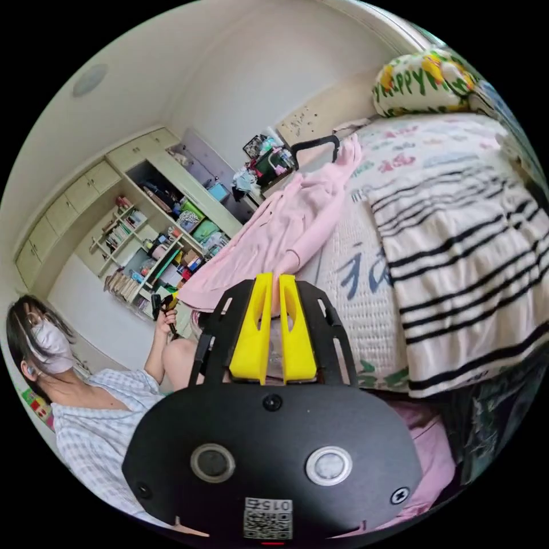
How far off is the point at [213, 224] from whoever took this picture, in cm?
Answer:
244.2 cm
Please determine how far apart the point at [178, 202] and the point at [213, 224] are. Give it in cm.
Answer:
72.6 cm
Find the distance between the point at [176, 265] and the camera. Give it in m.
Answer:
2.310 m
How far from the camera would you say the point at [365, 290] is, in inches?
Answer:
7.5 in
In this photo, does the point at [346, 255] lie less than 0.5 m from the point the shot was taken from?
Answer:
yes
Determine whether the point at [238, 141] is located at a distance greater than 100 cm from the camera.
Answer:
yes
